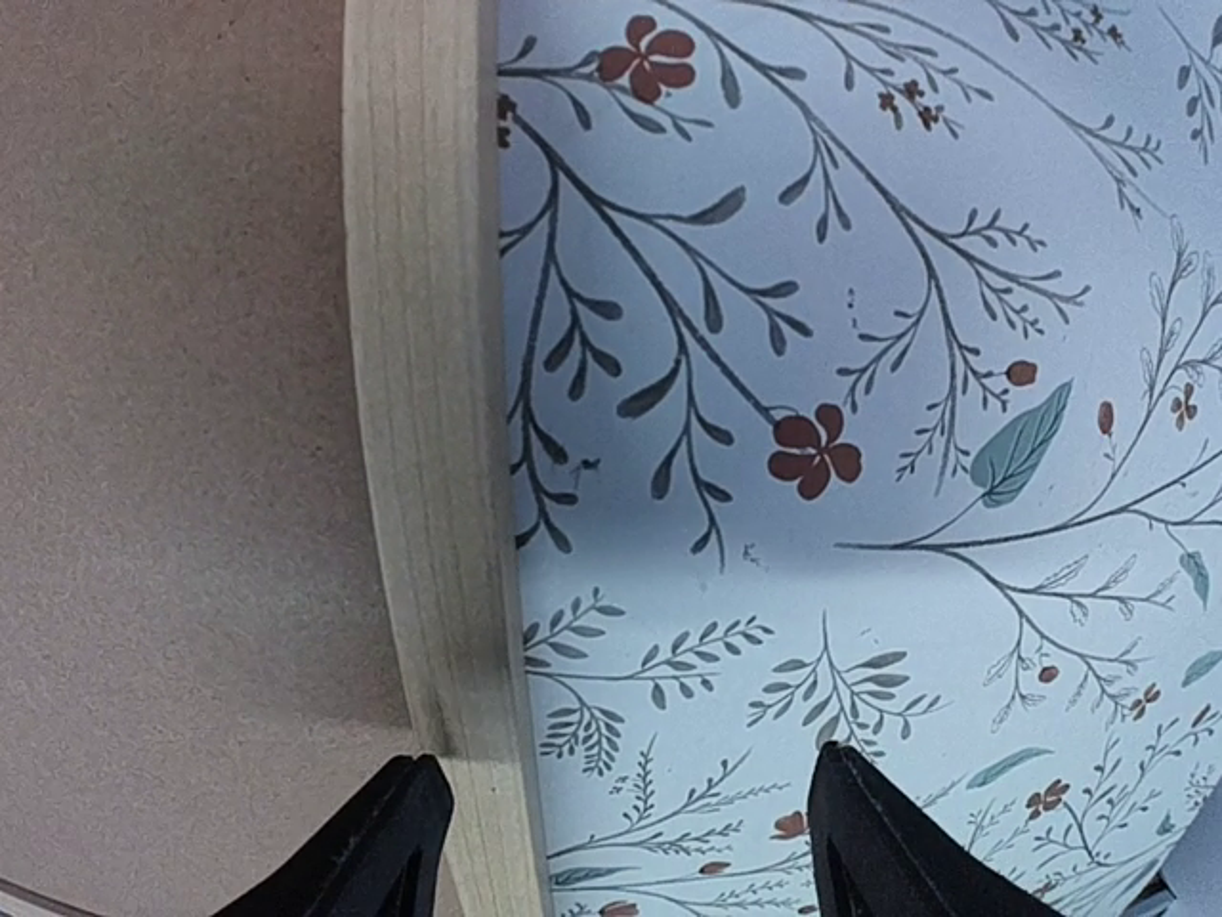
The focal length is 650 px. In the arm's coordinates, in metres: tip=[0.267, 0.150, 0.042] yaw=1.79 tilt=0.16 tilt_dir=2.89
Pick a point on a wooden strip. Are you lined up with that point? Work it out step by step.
Wooden strip: pixel (417, 56)
Spot straight below the gripper: (608, 663)
Offset right in the image ~ -0.024 m
Offset up in the image ~ 0.108 m
Image right, in the arm's axes = (cos(yaw), sin(yaw)) = (cos(1.79), sin(1.79)) = (-0.217, 0.976)
Image up, in the arm's axes = (-sin(yaw), cos(yaw)) = (-0.976, -0.217)
Move = offset right * image right + offset up * image up = -0.024 * (-0.217, 0.976) + 0.108 * (-0.976, -0.217) = (-0.100, -0.047) m
Goal = tip + move = (0.267, 0.150) + (-0.100, -0.047) = (0.167, 0.103) m
Length of the move = sqrt((-0.100)**2 + (-0.047)**2) = 0.110 m
Lined up (within 0.02 m)? 0.110 >= 0.02, so no
